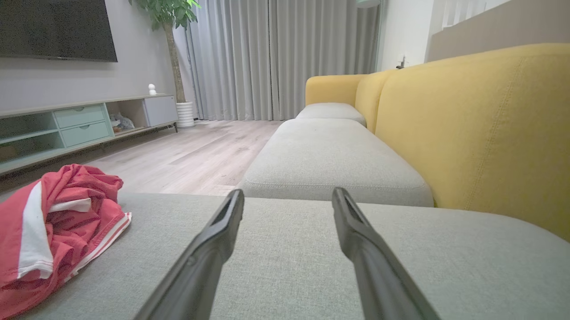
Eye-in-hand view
pixel <335, 57> distance from lens (metres)	3.24
camera depth of pixel <105, 51> (metres)	2.12
depth of pixel <168, 212> (metres)	0.40
distance pixel <158, 81> to pixel <168, 212> (metres)	3.28
camera depth of pixel <63, 124> (metres)	1.62
pixel <158, 81> distance to camera (metres)	2.95
nearer item, pixel <170, 224> vs pixel <350, 292>	pixel <350, 292>
